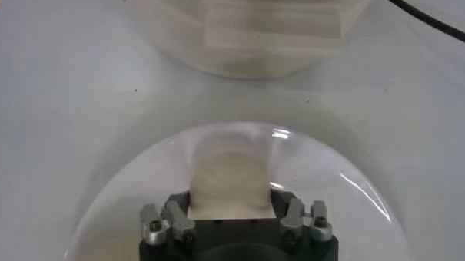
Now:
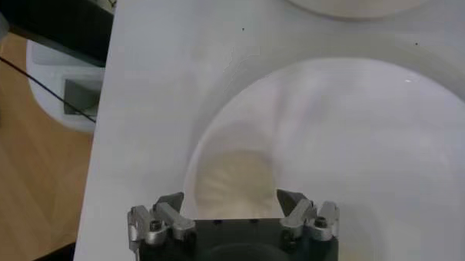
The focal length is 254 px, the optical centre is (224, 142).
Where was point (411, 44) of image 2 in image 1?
[303, 102]
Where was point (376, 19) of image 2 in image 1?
[269, 78]
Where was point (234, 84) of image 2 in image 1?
[126, 150]
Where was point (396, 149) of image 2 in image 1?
hidden
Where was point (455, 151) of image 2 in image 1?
[350, 207]
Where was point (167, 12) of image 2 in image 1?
[48, 73]
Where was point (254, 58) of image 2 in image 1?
[147, 121]
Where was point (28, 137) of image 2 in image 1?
out of view
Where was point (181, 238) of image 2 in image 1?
on the gripper
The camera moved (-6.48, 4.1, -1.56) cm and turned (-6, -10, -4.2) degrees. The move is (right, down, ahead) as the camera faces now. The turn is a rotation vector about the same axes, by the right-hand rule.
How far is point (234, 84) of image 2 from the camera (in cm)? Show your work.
In image 1: (126, 150)
Lens distortion: small
With the camera's turn undone = (126, 150) rotated by (6, 10, 4.2) degrees = (175, 118)
Shift in x = 175 - 234 = -59 px
Pixels from centre = 175 - 224 = -49 px
Depth = (focal length * move right - pixels from centre * move ahead) / shift = (254 * (-6.48) - (-49) * (-1.56)) / (-59) = (-1645.92 - 76.44) / (-59) = -1722.36 / (-59) = 29.2 cm
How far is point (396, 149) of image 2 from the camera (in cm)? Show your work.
In image 1: hidden, so can't triangulate
Estimated depth ~ 25.8 cm
